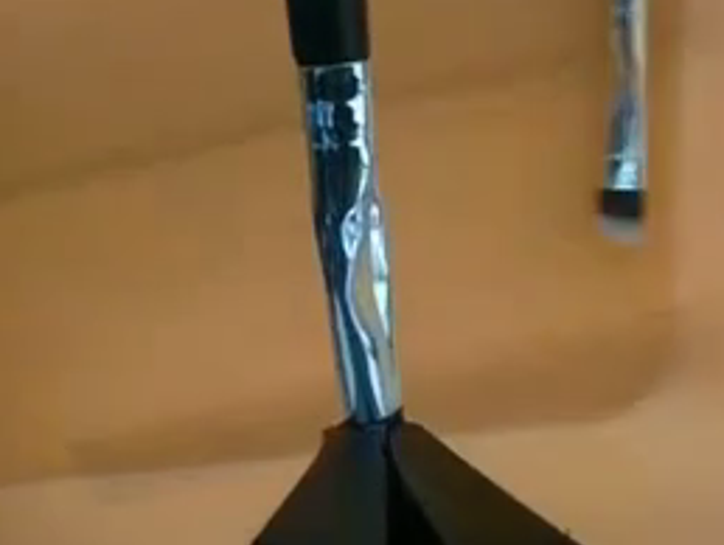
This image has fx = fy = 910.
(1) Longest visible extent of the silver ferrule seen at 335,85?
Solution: Approximately 40 mm.
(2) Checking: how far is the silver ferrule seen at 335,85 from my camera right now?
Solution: Approximately 102 mm.
